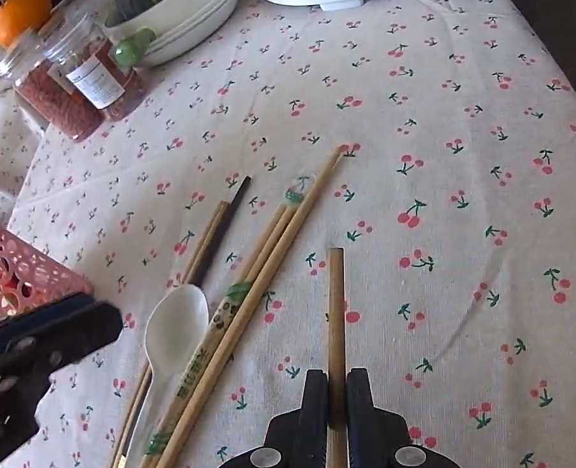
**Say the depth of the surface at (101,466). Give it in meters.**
about 0.205 m

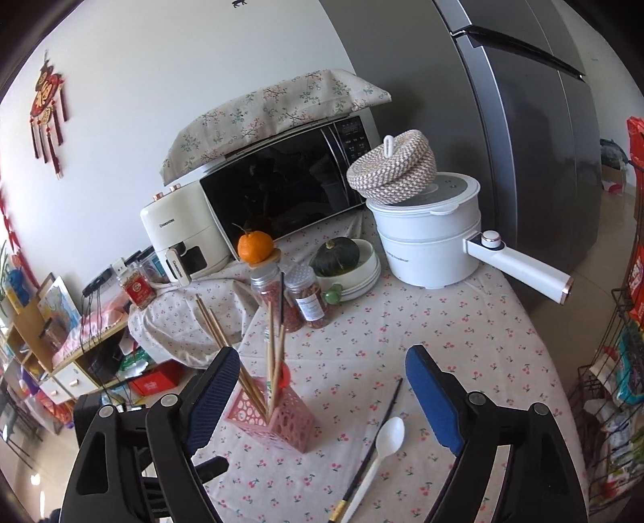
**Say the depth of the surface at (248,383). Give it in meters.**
about 0.302 m

